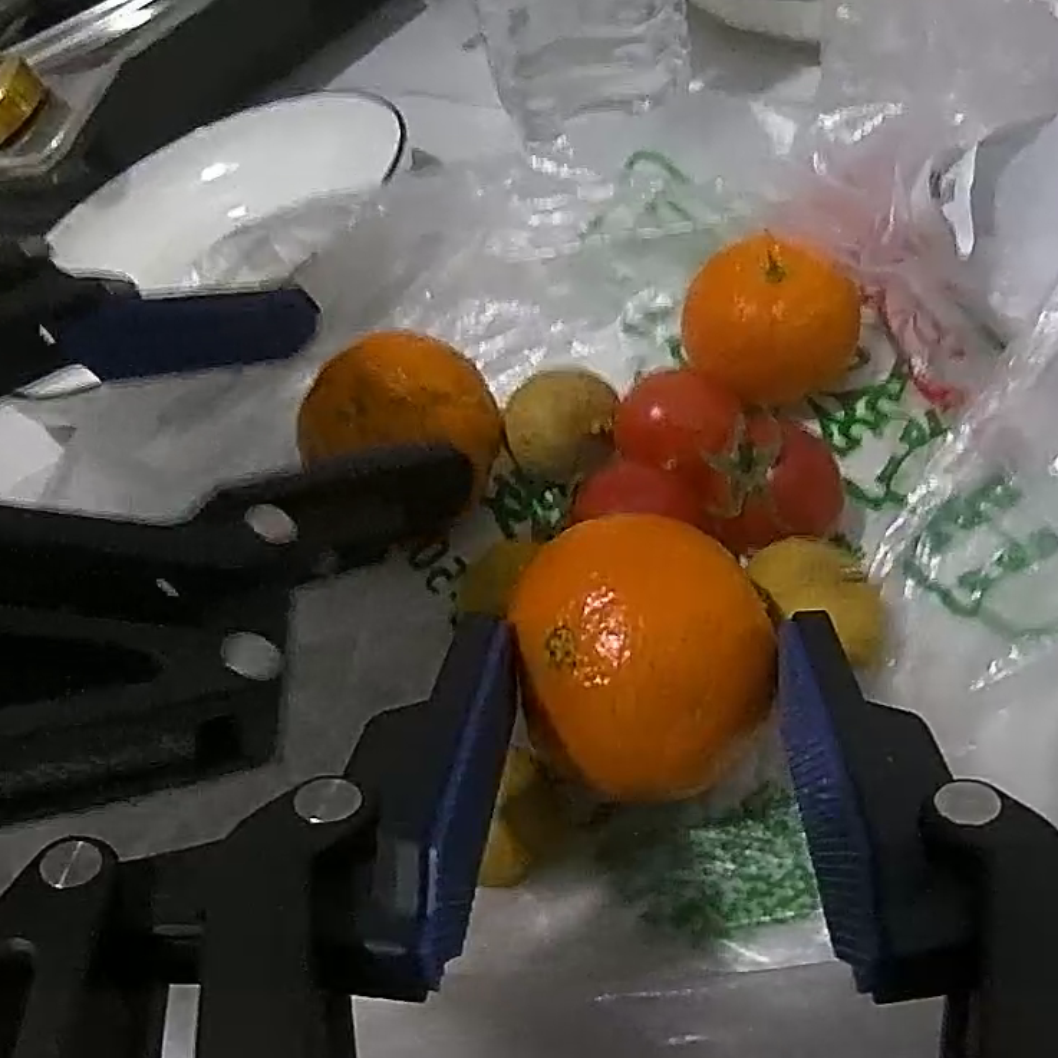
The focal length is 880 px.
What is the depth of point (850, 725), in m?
0.09
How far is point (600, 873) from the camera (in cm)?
13.3
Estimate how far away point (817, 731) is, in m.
0.10
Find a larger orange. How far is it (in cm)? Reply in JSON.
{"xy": [643, 632], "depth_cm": 11.1}
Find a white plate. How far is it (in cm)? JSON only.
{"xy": [269, 160], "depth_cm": 33.0}
